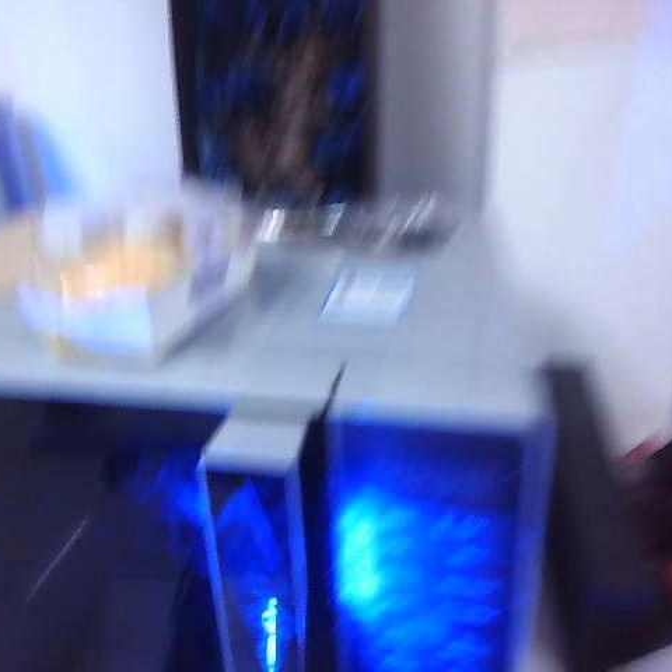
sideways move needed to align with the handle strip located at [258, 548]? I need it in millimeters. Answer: right by 7 millimeters
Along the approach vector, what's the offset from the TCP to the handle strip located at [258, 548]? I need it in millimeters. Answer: approximately 105 millimeters
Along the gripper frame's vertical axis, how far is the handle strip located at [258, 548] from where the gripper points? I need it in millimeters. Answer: down by 118 millimeters
